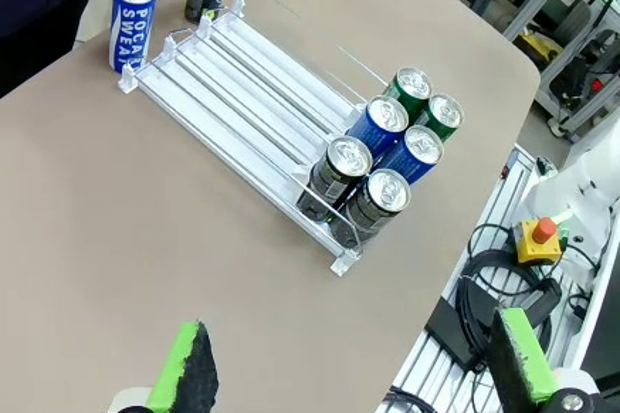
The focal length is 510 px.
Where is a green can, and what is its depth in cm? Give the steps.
Location: (444, 115)
Opposite edges: (427, 106), (459, 127)
Span in the image = √((459 − 427)² + (127 − 106)²) = 38 px
Physical span ≈ 4.8 cm
Depth = focal length × physical span / span in the image = 510 × 4.8 / 38 = 64.4 cm
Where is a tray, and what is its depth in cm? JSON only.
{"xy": [264, 108], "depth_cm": 69.9}
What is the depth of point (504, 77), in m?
0.968
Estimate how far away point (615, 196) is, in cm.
86.4
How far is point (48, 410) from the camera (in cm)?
43.0
